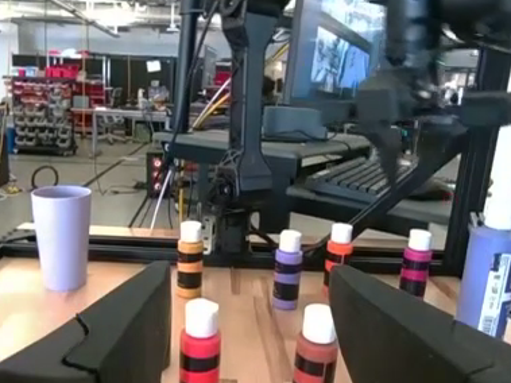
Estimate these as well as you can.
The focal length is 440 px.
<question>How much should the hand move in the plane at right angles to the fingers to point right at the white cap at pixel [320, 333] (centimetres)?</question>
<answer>Right 7.5 centimeters, then down 15.8 centimeters</answer>
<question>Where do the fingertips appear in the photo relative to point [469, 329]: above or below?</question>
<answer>Above</answer>
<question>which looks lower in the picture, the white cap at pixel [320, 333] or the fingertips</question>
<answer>The white cap at pixel [320, 333]</answer>
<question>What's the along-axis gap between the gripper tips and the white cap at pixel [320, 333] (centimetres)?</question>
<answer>19.3 centimeters</answer>
